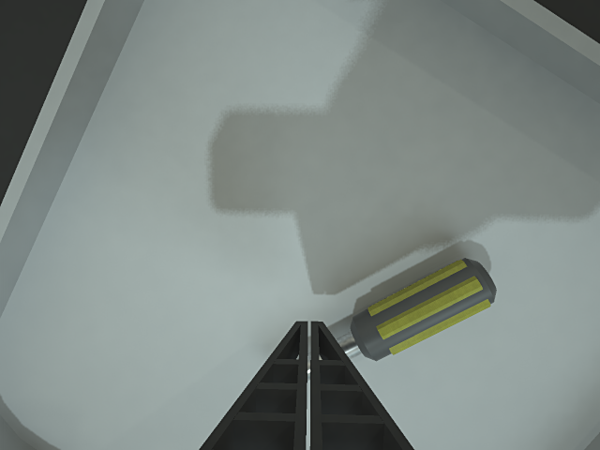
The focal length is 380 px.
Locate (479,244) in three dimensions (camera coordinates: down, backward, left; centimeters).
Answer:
(0.8, -15.1, -7.1)

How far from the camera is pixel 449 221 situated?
15.0cm

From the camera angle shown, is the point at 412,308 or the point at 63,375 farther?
the point at 63,375

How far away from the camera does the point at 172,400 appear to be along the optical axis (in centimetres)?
17.2

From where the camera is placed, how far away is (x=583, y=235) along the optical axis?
149 mm

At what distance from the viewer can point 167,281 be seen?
161 mm

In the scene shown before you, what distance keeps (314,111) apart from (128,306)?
11.3 cm

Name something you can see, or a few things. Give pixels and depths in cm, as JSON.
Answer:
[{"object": "screwdriver", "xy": [419, 311], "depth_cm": 13.7}, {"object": "tray", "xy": [304, 210], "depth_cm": 15.2}]

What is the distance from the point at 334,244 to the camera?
0.154m

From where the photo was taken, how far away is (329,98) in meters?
0.143

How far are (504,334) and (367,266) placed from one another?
0.064m

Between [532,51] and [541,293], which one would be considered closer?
[532,51]

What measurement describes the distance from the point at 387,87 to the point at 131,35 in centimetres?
9.7

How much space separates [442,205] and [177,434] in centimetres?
15.5

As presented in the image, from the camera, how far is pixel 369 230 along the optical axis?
15.2 cm

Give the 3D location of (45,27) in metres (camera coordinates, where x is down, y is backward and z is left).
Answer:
(-0.076, -0.146, 0.098)

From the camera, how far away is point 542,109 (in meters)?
0.140
